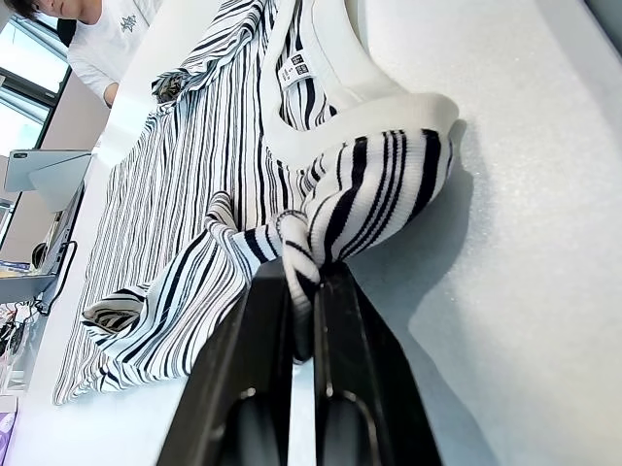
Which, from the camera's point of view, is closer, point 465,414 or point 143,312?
point 465,414

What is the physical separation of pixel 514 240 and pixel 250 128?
17.1 centimetres

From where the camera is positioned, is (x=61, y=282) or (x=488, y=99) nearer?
(x=488, y=99)

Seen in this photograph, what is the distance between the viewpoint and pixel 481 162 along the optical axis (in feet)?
0.307

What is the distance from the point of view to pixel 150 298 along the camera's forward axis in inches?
7.39

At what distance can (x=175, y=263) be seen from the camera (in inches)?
7.46

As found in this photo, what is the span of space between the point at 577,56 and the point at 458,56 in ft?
0.131

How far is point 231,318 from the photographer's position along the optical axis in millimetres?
66

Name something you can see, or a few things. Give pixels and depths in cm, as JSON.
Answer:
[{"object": "striped fabric", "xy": [359, 195], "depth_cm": 8.0}]

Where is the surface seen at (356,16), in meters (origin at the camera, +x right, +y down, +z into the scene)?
(0.023, -0.127, 0.160)

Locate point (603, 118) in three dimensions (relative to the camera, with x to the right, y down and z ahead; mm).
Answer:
(78, -35, 78)

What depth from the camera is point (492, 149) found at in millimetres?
93

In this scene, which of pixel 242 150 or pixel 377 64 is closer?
pixel 377 64

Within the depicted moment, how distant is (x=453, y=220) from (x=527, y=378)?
4.6 cm

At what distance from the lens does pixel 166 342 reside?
174 mm

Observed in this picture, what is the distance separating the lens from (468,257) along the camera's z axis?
8.8cm

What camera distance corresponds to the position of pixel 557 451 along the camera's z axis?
66 mm

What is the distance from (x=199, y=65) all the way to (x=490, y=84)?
28.6cm
